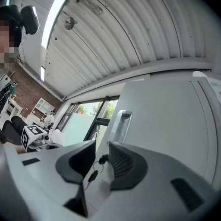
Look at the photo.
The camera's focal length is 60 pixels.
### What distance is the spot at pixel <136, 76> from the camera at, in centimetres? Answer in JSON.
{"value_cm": 105.5}

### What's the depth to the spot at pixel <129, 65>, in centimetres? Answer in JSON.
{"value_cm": 109.8}

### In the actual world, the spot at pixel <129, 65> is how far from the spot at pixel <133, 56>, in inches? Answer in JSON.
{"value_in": 7.7}

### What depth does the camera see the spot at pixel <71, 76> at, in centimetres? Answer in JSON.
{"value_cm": 185.4}

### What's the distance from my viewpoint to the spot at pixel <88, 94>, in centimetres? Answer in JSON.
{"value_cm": 192.3}

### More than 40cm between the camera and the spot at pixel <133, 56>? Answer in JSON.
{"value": true}

